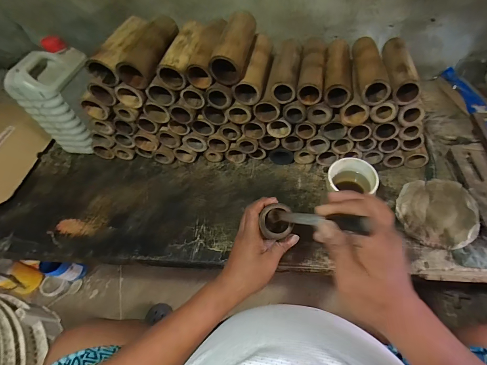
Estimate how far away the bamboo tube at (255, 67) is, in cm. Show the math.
Opposite edges: (269, 39), (240, 103)
Real size ≈ 14.8 cm
Apparent size = √((269 − 240)² + (103 − 39)²) = 70 px
Focal length ≈ 280 px
Depth = focal length × real size / apparent size = 280 × 14.8 / 70 = 59.2 cm
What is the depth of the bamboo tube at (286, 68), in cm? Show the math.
Opposite edges: (290, 39), (282, 104)
Real size ≈ 13.8 cm
Apparent size = √((290 − 282)² + (104 − 39)²) = 65 px
Depth = focal length × real size / apparent size = 280 × 13.8 / 65 = 59.4 cm
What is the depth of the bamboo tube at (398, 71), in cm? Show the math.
Opposite edges: (393, 37), (410, 103)
Real size ≈ 13.7 cm
Apparent size = √((410 − 393)² + (103 − 37)²) = 68 px
Depth = focal length × real size / apparent size = 280 × 13.7 / 68 = 56.4 cm
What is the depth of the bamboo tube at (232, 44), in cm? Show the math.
Opposite edges: (244, 11), (222, 84)
Real size ≈ 14.7 cm
Apparent size = √((244 − 222)² + (84 − 11)²) = 76 px
Depth = focal length × real size / apparent size = 280 × 14.7 / 76 = 54.2 cm
